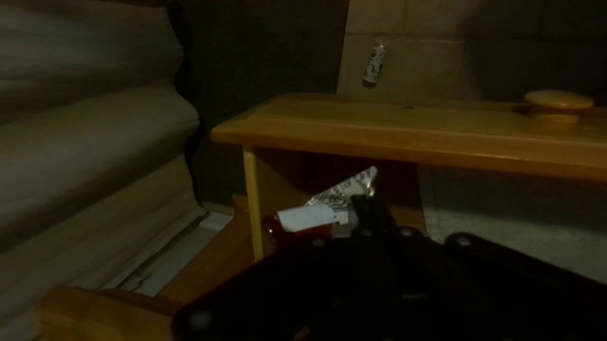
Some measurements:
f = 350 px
Operator: Is the camera closer to the spot at (286, 200) than to the packet at (348, 189)?
a) Yes b) No
Robot: b
Operator: How far off is the spot at (461, 87) from whoever took this picture?
a) 35.5 inches b) 21.4 inches
Robot: a
Operator: Give the depth of the spot at (543, 80) relative to the camera.
a) 10.9 inches b) 33.0 inches c) 19.0 inches d) 6.3 inches
Robot: b
Operator: 16 inches — is the spot at (534, 77) closer than that to the camera?
a) No b) Yes
Robot: a
Operator: How far is the white label at (306, 219) from where the picture was taken?
a) 6.3 inches b) 3.7 inches
Robot: a
Operator: Which sits further from the lens, the spot at (575, 158) or the spot at (119, 73)?
a) the spot at (119, 73) b) the spot at (575, 158)
Robot: a
